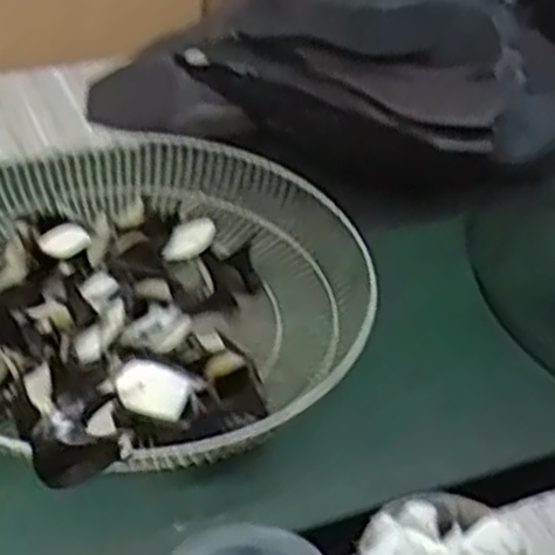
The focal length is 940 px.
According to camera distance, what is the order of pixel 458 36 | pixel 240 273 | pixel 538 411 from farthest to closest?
pixel 458 36 → pixel 240 273 → pixel 538 411

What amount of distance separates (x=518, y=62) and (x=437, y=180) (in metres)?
0.21

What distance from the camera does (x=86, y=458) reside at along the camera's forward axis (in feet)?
1.80

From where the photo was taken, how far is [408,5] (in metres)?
1.07

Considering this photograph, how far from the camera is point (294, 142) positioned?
1076mm

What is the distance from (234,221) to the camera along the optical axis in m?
1.01

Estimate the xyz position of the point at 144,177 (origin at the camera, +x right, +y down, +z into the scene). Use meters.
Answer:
(-0.146, -0.109, 1.026)

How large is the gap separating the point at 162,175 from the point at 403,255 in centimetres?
29.9

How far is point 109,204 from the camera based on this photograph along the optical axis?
0.95m

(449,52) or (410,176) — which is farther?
(449,52)

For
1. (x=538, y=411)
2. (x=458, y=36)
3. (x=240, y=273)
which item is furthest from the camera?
(x=458, y=36)

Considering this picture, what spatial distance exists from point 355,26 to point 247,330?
41.1 cm

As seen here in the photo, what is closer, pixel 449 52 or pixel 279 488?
pixel 279 488

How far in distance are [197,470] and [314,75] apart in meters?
0.52

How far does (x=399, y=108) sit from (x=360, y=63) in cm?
6.7

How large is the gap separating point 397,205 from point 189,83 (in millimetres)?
281

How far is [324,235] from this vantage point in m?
0.96

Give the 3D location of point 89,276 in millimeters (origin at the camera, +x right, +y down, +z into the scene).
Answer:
(-177, -1, 874)

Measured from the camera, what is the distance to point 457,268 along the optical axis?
87.0 centimetres

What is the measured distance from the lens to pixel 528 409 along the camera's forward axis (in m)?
0.81

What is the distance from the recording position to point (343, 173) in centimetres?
103.9

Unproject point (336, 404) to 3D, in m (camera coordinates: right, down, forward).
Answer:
(0.055, 0.119, 0.872)

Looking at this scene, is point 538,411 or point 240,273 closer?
point 538,411
